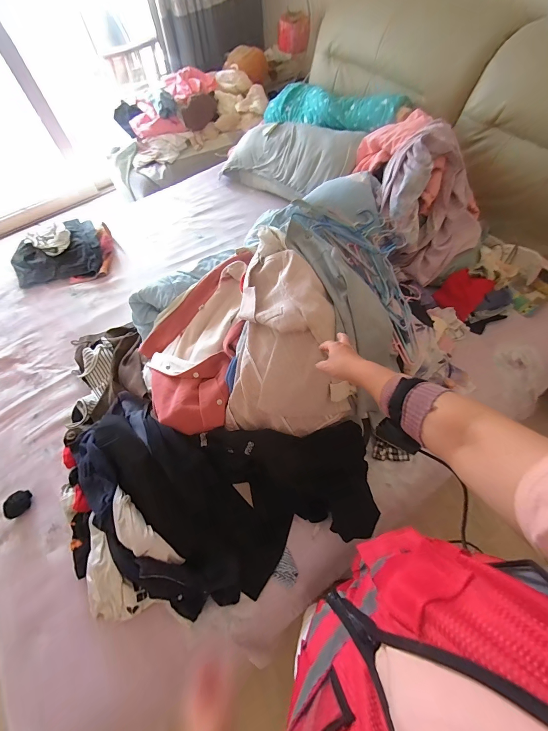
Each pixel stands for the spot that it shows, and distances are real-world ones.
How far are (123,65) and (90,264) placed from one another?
5.274ft

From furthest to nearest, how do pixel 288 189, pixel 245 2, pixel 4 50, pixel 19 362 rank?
1. pixel 245 2
2. pixel 4 50
3. pixel 288 189
4. pixel 19 362

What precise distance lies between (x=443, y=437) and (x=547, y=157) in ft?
4.479

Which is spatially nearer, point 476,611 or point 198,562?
point 476,611

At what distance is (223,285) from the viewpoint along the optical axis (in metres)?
0.979

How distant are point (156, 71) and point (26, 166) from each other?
104.5cm

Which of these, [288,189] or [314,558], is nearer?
[314,558]

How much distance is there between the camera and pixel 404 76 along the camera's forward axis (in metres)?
1.279

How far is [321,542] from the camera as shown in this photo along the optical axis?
2.716 ft

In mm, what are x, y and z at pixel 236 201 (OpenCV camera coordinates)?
(-180, -784, 1486)

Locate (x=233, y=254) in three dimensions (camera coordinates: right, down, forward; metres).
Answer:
(-0.127, -0.352, 0.987)

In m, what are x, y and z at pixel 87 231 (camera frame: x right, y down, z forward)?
(-0.808, -0.581, 1.349)

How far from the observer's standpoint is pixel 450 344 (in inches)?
40.90

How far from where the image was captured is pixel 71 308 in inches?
48.39

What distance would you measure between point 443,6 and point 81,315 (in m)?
1.765

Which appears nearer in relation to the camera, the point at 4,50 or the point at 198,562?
the point at 198,562

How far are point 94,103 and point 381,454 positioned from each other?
104.57 inches

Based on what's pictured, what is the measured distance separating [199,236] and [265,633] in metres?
1.396

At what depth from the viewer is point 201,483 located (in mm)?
794

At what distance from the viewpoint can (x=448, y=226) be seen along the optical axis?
1.077 meters

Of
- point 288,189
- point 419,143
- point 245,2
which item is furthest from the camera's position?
point 245,2

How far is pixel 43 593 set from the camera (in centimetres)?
80.5

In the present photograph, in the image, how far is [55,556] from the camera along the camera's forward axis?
2.787ft
